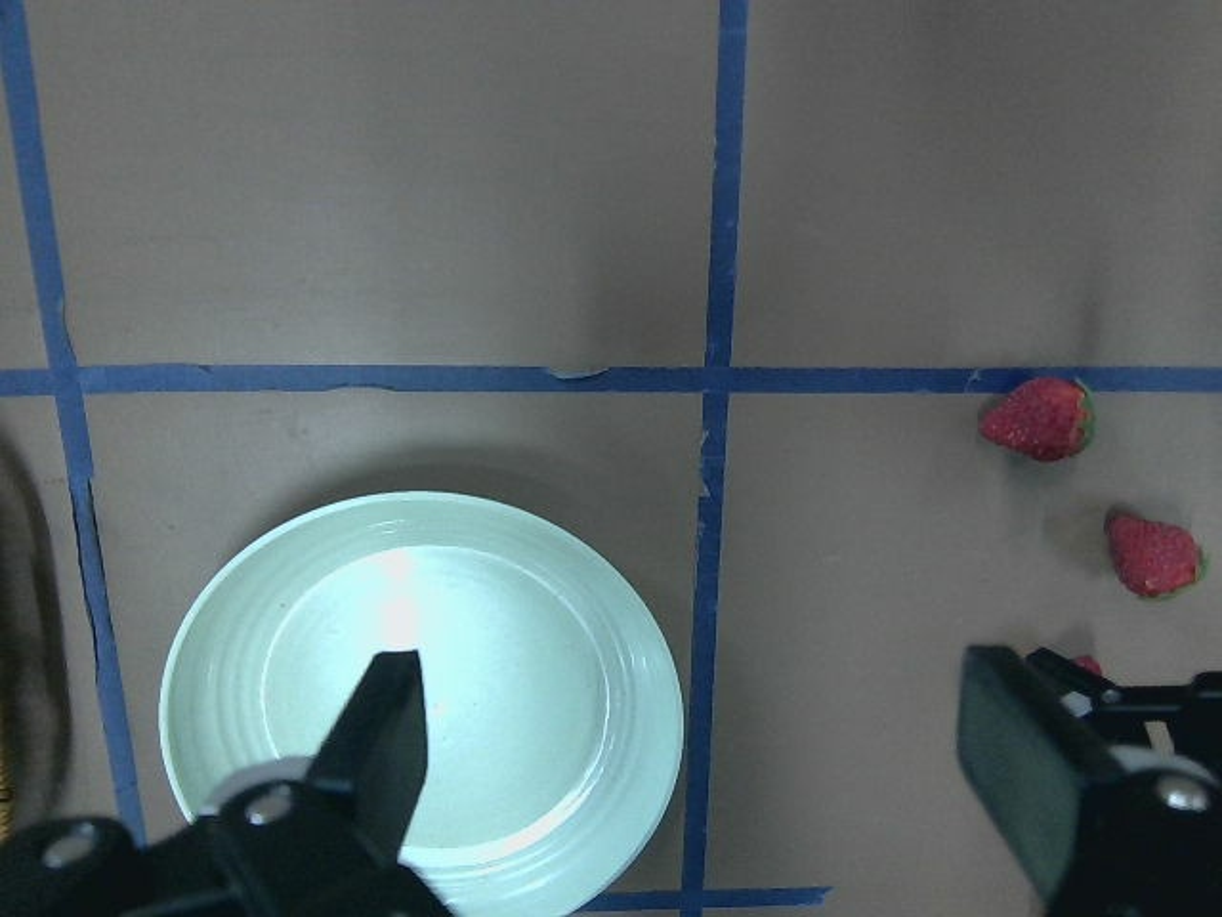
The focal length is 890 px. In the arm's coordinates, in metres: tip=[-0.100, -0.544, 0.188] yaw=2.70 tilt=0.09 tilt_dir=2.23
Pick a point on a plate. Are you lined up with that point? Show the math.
Plate: at (554, 705)
Going straight down, the gripper lands at: (629, 438)
Error right in the picture ≈ -0.032 m
Error up in the picture ≈ -0.109 m
Picture right, in the arm's axes = (cos(yaw), sin(yaw)) = (cos(2.70), sin(2.70)) = (-0.904, 0.427)
Picture up, in the arm's axes = (-sin(yaw), cos(yaw)) = (-0.427, -0.904)
Move = error right · picture right + error up · picture up = -0.032 · (-0.904, 0.427) + (-0.109) · (-0.427, -0.904) = (0.075, 0.085) m
Target = tip + move = (-0.100, -0.544) + (0.075, 0.085) = (-0.025, -0.459) m
Distance to move = √(0.075² + 0.085²) = 0.113 m
Lined up (within 0.02 m)? 0.113 ≥ 0.02, so no
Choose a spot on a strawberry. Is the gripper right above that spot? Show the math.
Strawberry: at (1041, 421)
Going straight down, the gripper lands at: (629, 438)
Error right in the picture ≈ 0.149 m
Error up in the picture ≈ 0.007 m
Picture right, in the arm's axes = (cos(yaw), sin(yaw)) = (cos(2.70), sin(2.70)) = (-0.904, 0.427)
Picture up, in the arm's axes = (-sin(yaw), cos(yaw)) = (-0.427, -0.904)
Move = error right · picture right + error up · picture up = 0.149 · (-0.904, 0.427) + 0.007 · (-0.427, -0.904) = (-0.138, 0.057) m
Target = tip + move = (-0.100, -0.544) + (-0.138, 0.057) = (-0.238, -0.487) m
Distance to move = √((-0.138)² + 0.057²) = 0.149 m
Lined up (within 0.02 m)? 0.149 ≥ 0.02, so no
